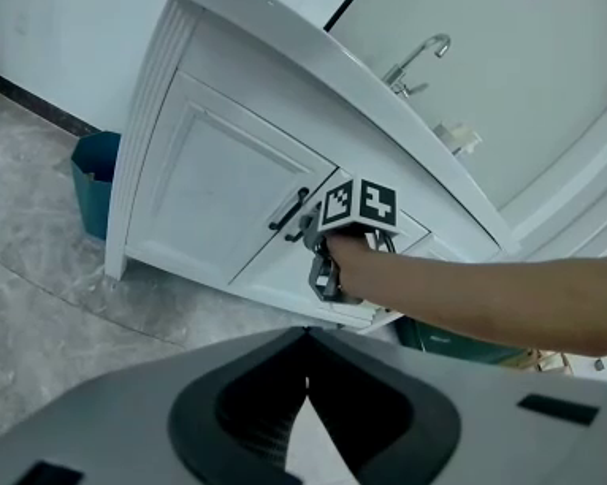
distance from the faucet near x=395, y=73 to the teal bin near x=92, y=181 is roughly 0.899 meters
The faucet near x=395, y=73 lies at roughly 0.601 meters from the camera.
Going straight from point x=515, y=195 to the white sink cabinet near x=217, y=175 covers 1.801 meters.
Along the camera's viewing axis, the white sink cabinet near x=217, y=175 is 0.395 meters out.
